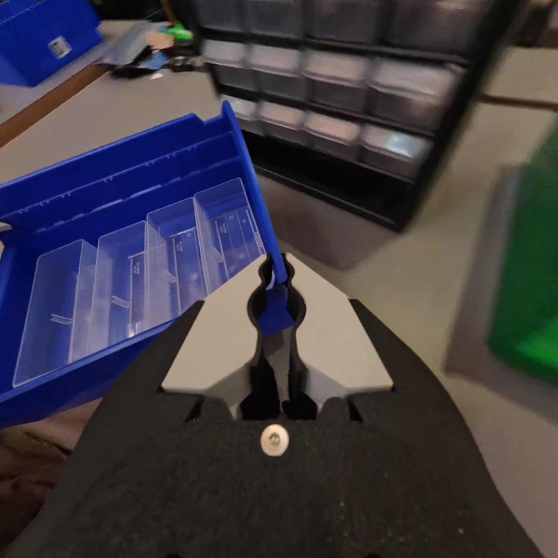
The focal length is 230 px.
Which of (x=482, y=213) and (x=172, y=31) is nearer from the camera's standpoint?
(x=482, y=213)

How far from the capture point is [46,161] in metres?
0.461

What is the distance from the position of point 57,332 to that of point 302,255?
0.262 meters

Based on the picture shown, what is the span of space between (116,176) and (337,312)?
0.885 ft

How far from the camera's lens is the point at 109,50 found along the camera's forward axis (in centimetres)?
59.0

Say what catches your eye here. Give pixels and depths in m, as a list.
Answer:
- cabinet (347,105): 0.209 m

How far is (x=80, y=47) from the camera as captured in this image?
25.51 inches

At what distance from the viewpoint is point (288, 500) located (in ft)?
0.136

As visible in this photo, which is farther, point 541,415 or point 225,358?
point 541,415

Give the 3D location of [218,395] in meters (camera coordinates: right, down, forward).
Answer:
(-0.016, 0.032, 0.064)

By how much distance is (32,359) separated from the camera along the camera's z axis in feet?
0.664

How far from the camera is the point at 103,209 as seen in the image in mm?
257

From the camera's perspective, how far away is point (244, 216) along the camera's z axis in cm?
25.9

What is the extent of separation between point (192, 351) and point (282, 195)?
11.84 inches

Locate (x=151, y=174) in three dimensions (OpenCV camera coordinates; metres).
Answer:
(-0.136, -0.111, 0.249)

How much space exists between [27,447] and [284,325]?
0.321 metres

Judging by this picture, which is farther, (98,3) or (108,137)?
(98,3)

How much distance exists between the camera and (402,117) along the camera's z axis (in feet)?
0.634
